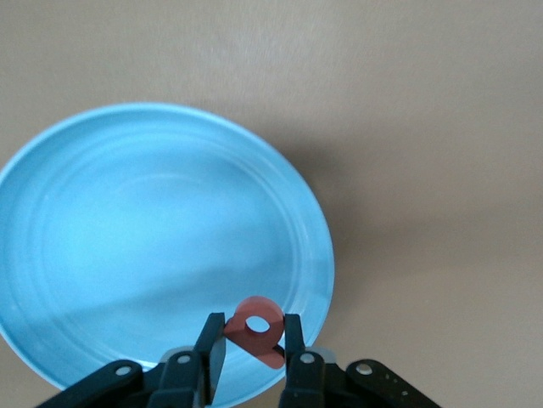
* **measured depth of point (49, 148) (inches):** 6.6
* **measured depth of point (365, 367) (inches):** 4.3
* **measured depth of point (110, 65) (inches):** 7.0
